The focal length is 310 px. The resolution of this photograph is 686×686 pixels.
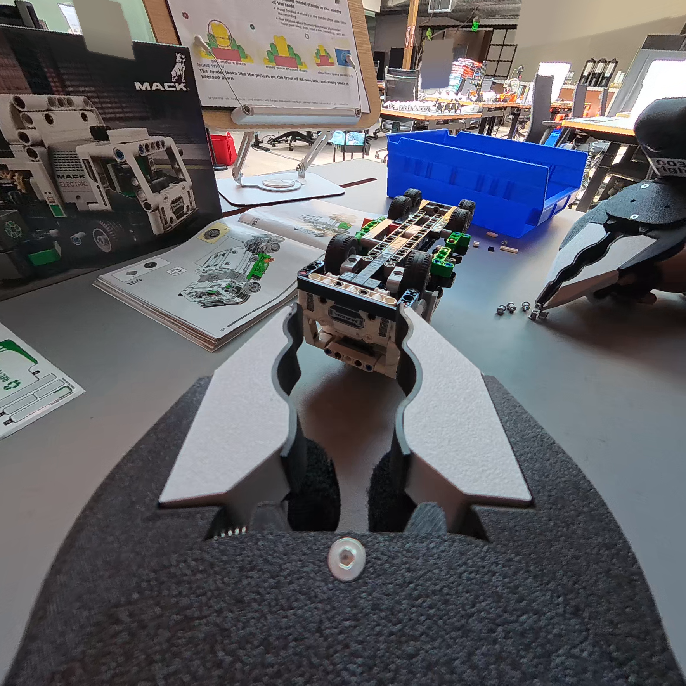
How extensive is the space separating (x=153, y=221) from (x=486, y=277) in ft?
1.324

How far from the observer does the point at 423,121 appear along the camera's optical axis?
318.2 cm

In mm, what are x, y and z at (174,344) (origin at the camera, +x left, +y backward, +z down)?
(140, -264, 1)

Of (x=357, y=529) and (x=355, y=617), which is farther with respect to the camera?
(x=357, y=529)

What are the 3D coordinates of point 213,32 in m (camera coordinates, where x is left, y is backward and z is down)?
(0.168, -0.410, -0.403)

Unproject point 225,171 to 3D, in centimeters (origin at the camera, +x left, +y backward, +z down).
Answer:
(138.6, -373.2, -202.7)

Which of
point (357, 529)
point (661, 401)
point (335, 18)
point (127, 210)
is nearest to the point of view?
point (357, 529)

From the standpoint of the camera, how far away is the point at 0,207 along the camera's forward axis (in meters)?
0.272

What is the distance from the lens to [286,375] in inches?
4.00

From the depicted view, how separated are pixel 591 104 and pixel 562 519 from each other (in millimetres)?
5583

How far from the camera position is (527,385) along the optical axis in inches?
9.69

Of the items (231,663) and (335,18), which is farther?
(335,18)

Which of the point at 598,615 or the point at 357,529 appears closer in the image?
the point at 598,615

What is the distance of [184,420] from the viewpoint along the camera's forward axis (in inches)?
3.16

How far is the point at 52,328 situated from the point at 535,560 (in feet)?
1.176

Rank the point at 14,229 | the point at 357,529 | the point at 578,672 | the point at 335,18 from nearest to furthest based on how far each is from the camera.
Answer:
the point at 578,672, the point at 357,529, the point at 14,229, the point at 335,18

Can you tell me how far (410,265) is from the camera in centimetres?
18.6

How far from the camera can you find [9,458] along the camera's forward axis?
18.6 centimetres

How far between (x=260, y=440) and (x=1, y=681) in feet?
0.502

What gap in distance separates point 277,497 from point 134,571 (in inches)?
1.07

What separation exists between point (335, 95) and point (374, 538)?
0.627m

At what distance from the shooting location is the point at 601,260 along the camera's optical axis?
0.289m

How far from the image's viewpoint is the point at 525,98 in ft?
13.236
